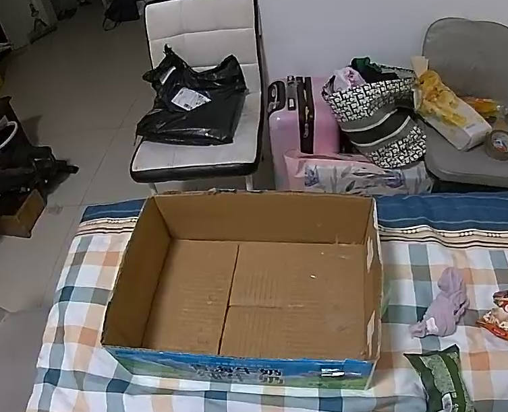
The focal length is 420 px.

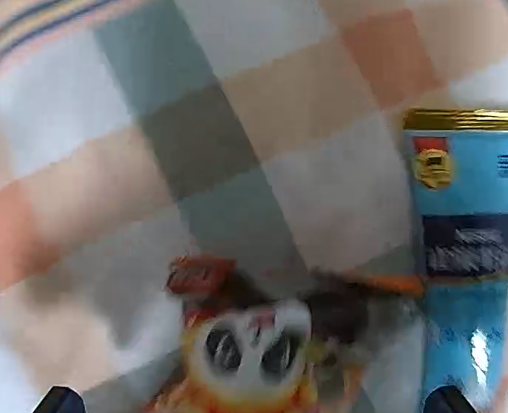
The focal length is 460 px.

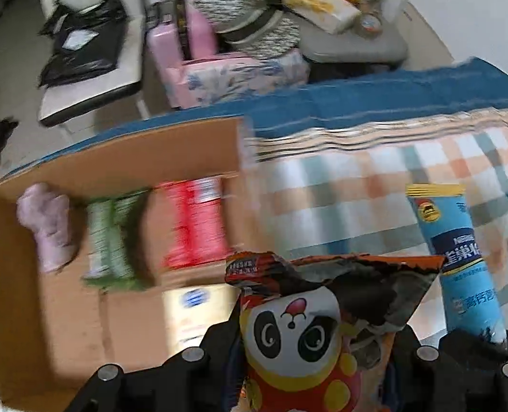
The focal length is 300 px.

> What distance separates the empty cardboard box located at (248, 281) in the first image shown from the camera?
It's 0.615 metres away.
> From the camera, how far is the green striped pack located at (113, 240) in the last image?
I'd say 0.289 metres.
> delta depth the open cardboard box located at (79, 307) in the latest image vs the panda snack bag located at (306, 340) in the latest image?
The open cardboard box located at (79, 307) in the latest image sits 0.239 metres further back.
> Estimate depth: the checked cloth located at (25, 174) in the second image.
Approximately 0.121 metres.
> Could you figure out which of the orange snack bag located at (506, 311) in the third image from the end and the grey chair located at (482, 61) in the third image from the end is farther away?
That's the grey chair.
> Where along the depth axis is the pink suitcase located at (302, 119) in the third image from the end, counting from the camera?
The pink suitcase located at (302, 119) in the third image from the end sits about 1.318 metres away.
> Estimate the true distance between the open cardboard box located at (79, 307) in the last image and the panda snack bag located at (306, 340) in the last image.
roughly 0.348 metres
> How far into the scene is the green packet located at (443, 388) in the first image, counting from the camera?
It's roughly 0.439 metres from the lens.
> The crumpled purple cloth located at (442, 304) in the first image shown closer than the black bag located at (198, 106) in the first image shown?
Yes.
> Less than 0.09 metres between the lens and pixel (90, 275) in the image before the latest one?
No.
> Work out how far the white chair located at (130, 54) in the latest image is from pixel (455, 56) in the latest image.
It comes to 1.054 metres.
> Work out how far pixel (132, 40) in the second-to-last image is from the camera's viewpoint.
0.125 metres or so.
